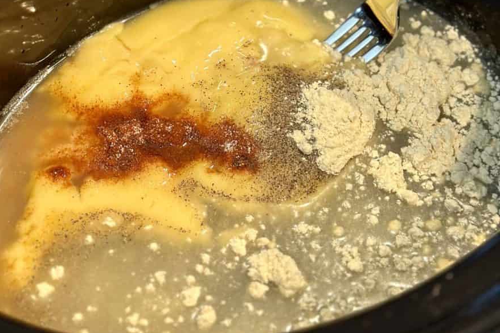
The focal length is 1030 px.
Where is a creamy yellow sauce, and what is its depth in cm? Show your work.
Pixel: (153, 69)
Opposite edges: (6, 264), (281, 1)
Span in pixels = √((281 − 6)² + (264 − 1)²) = 381 px
Real span ≈ 19.4 cm
Depth = focal length × real span / span in pixels = 1030 × 19.4 / 381 = 52.4 cm
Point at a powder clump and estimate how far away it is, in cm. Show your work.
Pixel: (332, 125)
Opposite edges: (314, 82), (346, 163)
Span in pixels = √((346 − 314)² + (163 − 82)²) = 87 px
Real span ≈ 4.2 cm
Depth = focal length × real span / span in pixels = 1030 × 4.2 / 87 = 49.7 cm
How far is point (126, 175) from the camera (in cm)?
49.0
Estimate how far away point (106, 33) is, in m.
0.549
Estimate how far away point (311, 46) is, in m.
0.539
